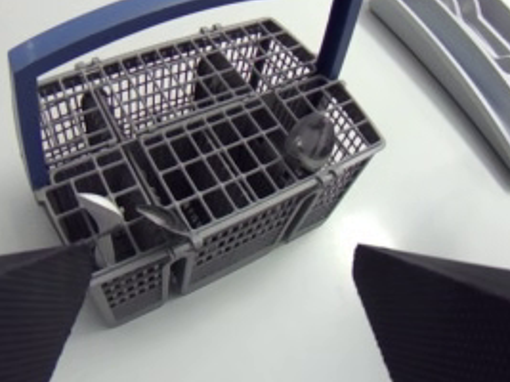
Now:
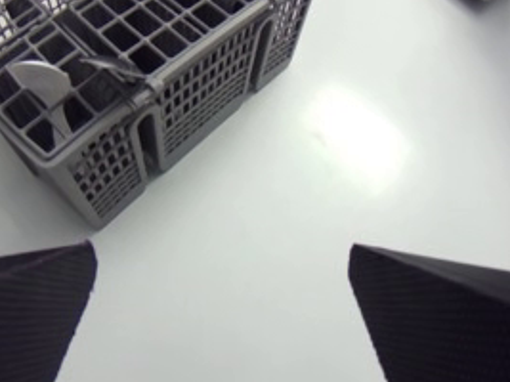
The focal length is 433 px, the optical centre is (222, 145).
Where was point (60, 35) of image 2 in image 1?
[125, 165]
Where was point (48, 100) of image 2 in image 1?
[101, 224]
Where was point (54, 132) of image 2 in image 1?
[97, 252]
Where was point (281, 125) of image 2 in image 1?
[302, 275]
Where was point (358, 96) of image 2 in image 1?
hidden
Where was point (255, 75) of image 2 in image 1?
[289, 231]
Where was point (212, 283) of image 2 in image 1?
out of view
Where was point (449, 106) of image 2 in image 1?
hidden
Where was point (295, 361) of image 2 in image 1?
out of view
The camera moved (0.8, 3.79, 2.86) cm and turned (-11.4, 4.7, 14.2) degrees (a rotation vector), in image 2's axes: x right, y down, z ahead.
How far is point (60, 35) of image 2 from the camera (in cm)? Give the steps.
Same point in image 1: (125, 165)
Lens distortion: too large to triangulate
Depth by eye ≈ 21.0 cm
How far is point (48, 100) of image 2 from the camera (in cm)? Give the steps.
Same point in image 1: (101, 224)
Lens distortion: too large to triangulate
Depth by eye ≈ 19.2 cm
